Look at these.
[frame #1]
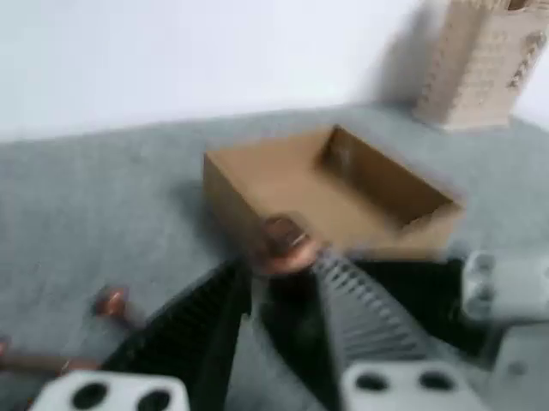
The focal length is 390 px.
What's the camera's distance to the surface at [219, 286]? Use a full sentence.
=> The camera depth at the surface at [219, 286] is 11.1 cm.
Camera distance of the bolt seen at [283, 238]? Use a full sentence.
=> Judging by eye, the bolt seen at [283, 238] is 11.4 cm from the camera.
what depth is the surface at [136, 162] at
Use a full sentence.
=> The depth of the surface at [136, 162] is 40.4 cm.
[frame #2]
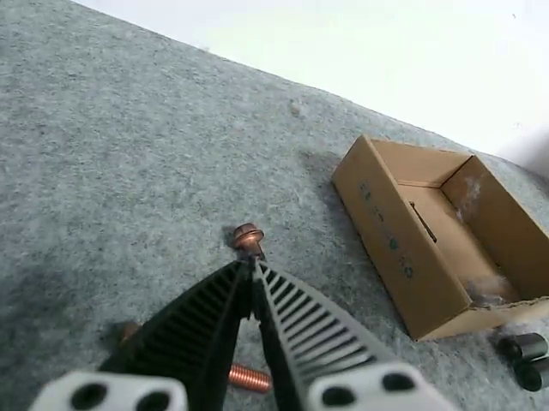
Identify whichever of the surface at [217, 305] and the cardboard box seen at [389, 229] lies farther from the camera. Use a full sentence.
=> Of the surface at [217, 305] and the cardboard box seen at [389, 229], the one sitting further away is the cardboard box seen at [389, 229].
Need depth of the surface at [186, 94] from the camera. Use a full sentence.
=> The distance between the lens and the surface at [186, 94] is 37.2 cm.
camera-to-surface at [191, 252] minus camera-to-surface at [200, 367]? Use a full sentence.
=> Along the optical axis, the surface at [191, 252] is offset behind the surface at [200, 367] by 15.9 cm.
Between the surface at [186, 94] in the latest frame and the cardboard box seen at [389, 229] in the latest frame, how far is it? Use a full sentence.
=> The distance from the cardboard box seen at [389, 229] in the latest frame to the surface at [186, 94] in the latest frame is 22.7 cm.
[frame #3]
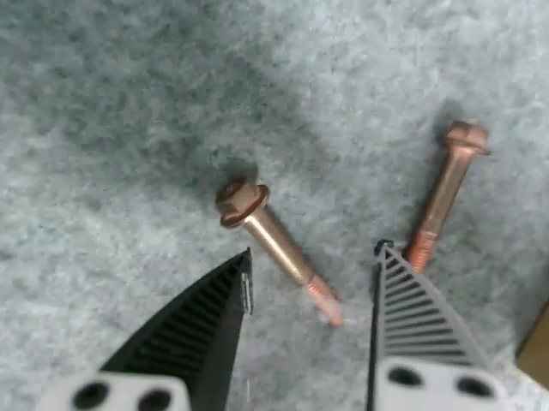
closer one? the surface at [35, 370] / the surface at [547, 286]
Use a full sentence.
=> Out of the surface at [35, 370] and the surface at [547, 286], closest to the camera is the surface at [35, 370].
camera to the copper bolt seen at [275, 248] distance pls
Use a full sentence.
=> The z-distance from the camera to the copper bolt seen at [275, 248] is 14.9 cm.
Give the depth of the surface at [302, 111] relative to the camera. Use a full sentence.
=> In this image, the depth of the surface at [302, 111] is roughly 15.1 cm.
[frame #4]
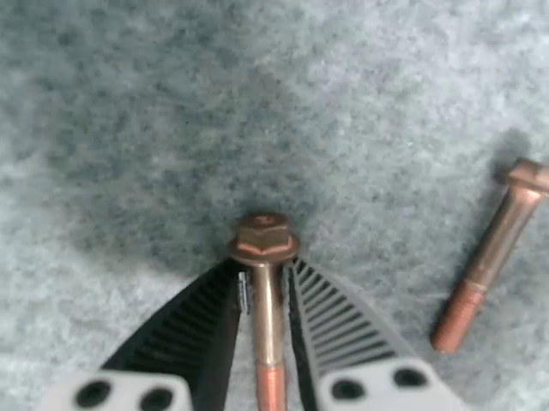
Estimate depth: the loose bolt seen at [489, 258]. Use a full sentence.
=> The distance from the camera to the loose bolt seen at [489, 258] is 14.1 cm.
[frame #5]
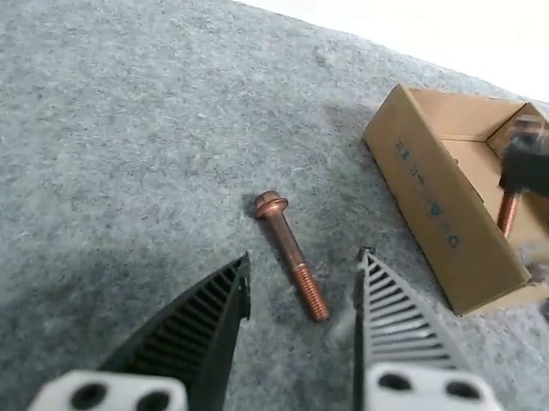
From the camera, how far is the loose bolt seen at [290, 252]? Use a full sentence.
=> The loose bolt seen at [290, 252] is at a depth of 21.7 cm.
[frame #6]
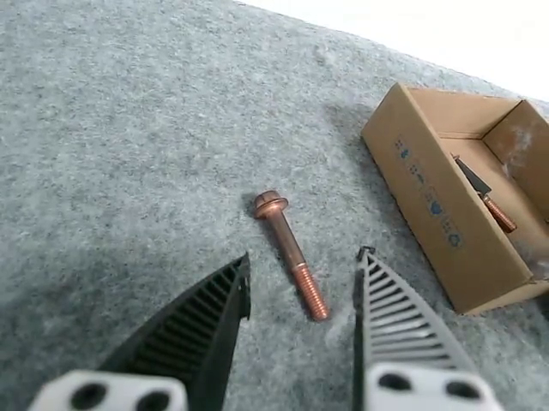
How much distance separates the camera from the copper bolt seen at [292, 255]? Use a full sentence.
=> From where the picture was taken, the copper bolt seen at [292, 255] is about 21.6 cm away.
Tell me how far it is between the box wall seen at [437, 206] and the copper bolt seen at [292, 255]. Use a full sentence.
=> The box wall seen at [437, 206] and the copper bolt seen at [292, 255] sit about 10.6 cm from each other.
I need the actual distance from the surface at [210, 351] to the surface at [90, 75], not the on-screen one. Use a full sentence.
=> The 3D distance between the surface at [210, 351] and the surface at [90, 75] comes to 24.4 cm.
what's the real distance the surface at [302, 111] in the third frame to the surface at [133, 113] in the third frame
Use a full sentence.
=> The surface at [302, 111] in the third frame and the surface at [133, 113] in the third frame sit about 6.2 cm from each other.
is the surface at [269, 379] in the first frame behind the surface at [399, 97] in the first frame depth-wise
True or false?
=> False
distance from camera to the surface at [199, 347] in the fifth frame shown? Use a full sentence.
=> The range from the camera to the surface at [199, 347] in the fifth frame shown is 9.2 cm.
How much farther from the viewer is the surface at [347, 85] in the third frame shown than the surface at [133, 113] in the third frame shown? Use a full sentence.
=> Depth-wise, the surface at [347, 85] in the third frame shown exceeds the surface at [133, 113] in the third frame shown by 2.1 cm.
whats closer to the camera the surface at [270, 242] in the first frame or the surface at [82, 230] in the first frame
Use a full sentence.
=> Between the surface at [270, 242] in the first frame and the surface at [82, 230] in the first frame, the one that comes first in depth is the surface at [270, 242] in the first frame.
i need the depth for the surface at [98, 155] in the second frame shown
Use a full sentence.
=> The surface at [98, 155] in the second frame shown sits 27.2 cm from the camera.
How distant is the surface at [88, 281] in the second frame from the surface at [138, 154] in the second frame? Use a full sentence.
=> The direct distance between the surface at [138, 154] in the second frame and the surface at [88, 281] in the second frame works out to 11.4 cm.
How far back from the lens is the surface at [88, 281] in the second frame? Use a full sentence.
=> Along the camera's viewing axis, the surface at [88, 281] in the second frame is 20.5 cm out.
